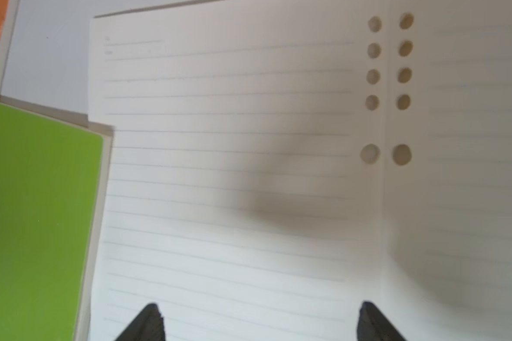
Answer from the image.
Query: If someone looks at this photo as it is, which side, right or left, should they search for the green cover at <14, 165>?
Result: left
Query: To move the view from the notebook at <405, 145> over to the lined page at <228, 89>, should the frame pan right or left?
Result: left
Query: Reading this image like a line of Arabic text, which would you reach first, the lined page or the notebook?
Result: the notebook
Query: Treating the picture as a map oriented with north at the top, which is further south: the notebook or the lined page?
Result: the notebook
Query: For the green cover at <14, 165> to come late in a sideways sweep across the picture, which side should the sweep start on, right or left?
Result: right
